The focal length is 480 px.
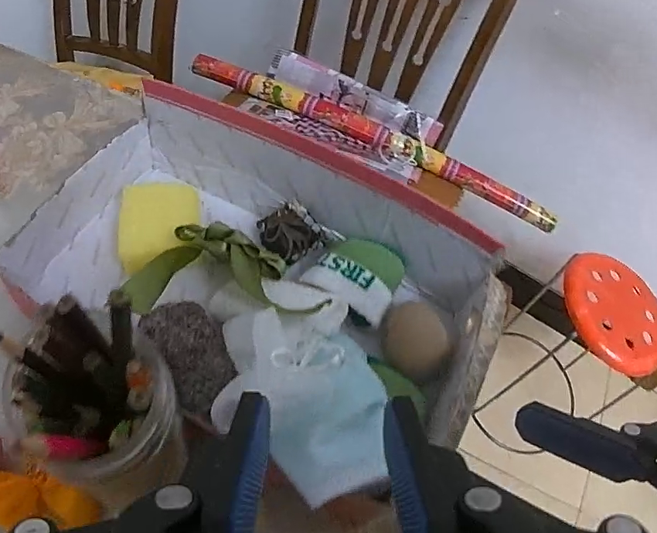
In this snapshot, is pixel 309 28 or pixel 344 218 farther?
pixel 309 28

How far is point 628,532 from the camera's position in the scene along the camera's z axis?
60mm

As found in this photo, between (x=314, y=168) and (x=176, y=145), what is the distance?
121mm

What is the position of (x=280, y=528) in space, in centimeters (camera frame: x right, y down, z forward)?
(-2.7, 14.5, 23.3)

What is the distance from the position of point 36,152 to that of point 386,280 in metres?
0.333

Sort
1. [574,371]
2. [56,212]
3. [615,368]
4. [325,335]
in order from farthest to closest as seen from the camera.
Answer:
[574,371], [615,368], [56,212], [325,335]

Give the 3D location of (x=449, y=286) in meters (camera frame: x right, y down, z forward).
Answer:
(0.081, 0.013, 0.312)

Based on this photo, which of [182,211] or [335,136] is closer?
[182,211]

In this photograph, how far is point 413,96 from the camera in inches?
38.10

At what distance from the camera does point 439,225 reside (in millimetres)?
278

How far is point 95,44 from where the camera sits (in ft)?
3.094

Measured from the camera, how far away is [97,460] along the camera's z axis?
12.3 centimetres

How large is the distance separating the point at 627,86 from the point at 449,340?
0.842 m

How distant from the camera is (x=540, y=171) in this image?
1.010 meters

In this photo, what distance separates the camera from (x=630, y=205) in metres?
0.942

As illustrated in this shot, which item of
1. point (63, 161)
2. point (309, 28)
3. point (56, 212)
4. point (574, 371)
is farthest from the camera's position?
point (574, 371)

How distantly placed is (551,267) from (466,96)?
23.21 inches

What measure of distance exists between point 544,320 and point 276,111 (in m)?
0.975

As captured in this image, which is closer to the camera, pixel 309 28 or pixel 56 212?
pixel 56 212

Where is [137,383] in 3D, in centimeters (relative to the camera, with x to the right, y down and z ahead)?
(-6.1, 3.7, 13.9)

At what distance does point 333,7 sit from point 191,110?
2.338 ft

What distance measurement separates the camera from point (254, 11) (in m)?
1.059

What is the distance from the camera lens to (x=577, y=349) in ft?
4.182
